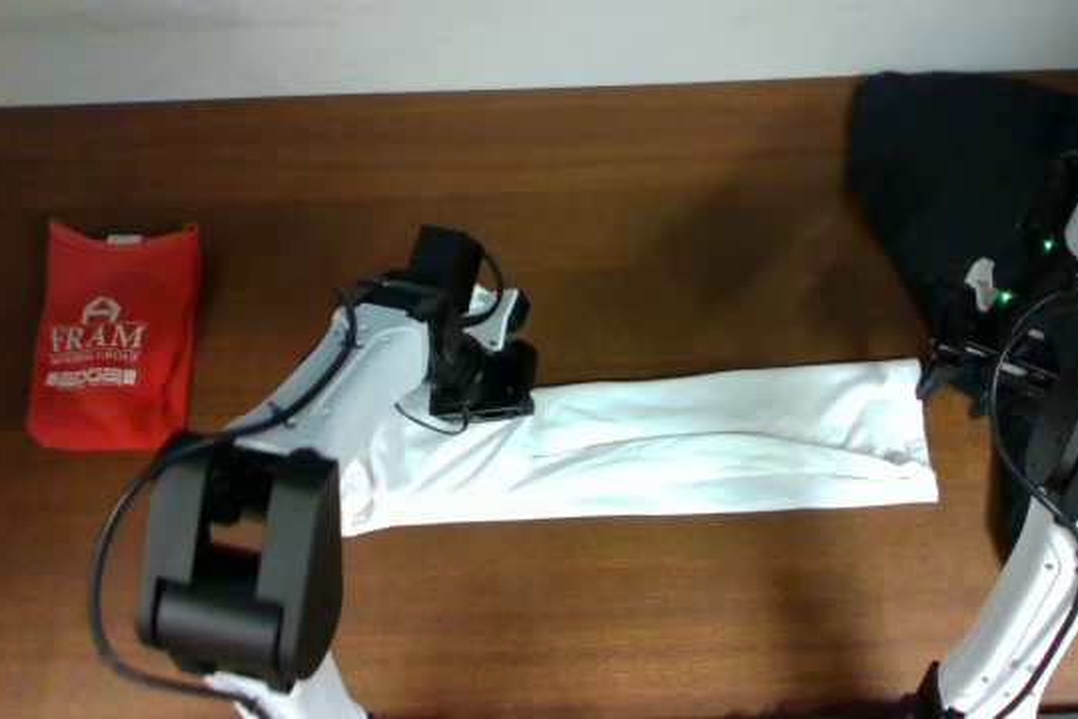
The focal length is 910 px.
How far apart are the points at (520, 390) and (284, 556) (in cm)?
35.2
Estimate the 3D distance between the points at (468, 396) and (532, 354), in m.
0.07
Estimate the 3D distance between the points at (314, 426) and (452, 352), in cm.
19.6
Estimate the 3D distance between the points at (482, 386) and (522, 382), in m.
0.04
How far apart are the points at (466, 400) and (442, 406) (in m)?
0.05
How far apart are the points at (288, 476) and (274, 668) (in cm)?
10.3
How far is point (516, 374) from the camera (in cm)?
80.9
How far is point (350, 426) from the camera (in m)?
0.55
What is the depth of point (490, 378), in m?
0.80
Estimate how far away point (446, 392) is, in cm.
77.9
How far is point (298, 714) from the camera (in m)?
0.56
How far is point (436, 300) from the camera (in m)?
0.66
